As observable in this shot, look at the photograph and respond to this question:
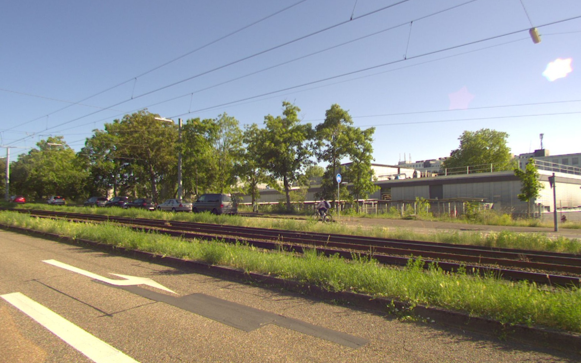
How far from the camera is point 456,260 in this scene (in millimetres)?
9357

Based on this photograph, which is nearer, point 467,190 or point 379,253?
point 379,253

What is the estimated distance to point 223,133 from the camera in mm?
47789

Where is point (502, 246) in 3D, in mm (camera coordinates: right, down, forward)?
(6244, 1883, 11000)

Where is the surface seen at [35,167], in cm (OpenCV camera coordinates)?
(-4856, -261, 7005)

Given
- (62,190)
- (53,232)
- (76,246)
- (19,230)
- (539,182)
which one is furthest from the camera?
(62,190)

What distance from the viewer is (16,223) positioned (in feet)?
53.8

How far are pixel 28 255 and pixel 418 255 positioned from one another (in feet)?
33.4

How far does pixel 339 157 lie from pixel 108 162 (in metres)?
38.9

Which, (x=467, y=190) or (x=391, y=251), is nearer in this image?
(x=391, y=251)

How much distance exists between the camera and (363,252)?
1015 centimetres

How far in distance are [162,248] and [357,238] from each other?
7464 mm

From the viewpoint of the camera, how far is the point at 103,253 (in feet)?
31.7

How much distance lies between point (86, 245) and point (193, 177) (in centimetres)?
4404

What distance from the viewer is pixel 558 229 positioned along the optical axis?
21.4 metres

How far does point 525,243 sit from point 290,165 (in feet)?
75.4

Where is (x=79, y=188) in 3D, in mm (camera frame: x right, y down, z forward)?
(-40156, 1336, 70044)

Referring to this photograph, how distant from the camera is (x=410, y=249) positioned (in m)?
11.4

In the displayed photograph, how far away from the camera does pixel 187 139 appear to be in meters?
45.2

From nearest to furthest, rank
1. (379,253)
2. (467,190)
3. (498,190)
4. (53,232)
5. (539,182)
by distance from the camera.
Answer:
(379,253)
(53,232)
(539,182)
(498,190)
(467,190)

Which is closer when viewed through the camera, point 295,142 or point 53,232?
point 53,232

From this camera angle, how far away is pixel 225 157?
52087 millimetres

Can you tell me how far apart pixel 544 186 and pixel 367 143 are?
44.4 ft
